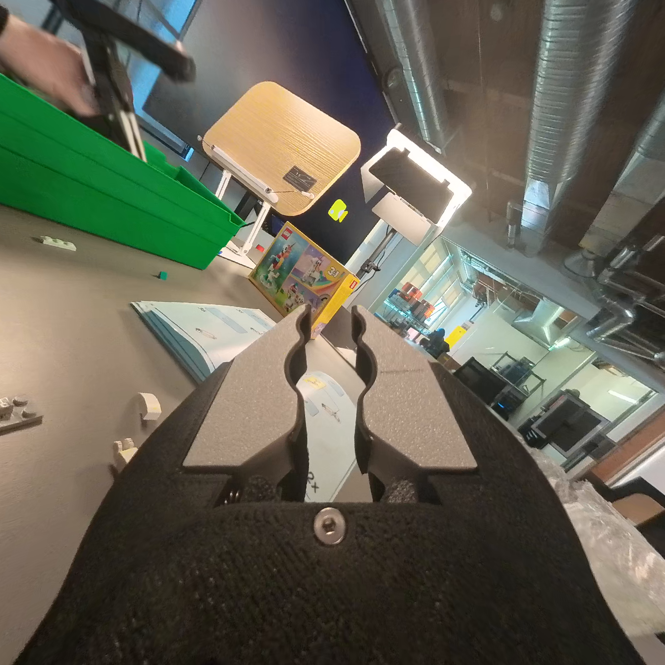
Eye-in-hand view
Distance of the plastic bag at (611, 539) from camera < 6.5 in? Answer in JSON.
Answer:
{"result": false}
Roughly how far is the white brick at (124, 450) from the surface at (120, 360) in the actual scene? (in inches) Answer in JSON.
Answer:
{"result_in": 3.2}
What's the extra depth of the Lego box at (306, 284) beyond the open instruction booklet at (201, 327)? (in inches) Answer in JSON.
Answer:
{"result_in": 9.5}
